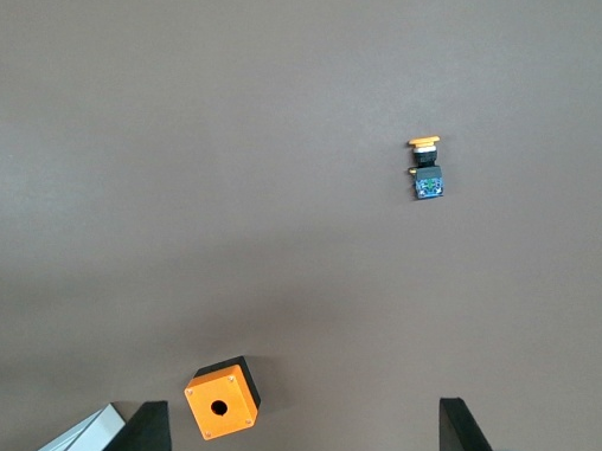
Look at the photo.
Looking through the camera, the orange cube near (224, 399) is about 599mm away.
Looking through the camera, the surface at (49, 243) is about 655mm away.
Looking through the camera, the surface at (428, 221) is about 609mm away.
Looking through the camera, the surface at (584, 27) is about 562mm away.
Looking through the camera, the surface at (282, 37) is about 595mm away.
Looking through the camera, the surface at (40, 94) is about 631mm away.
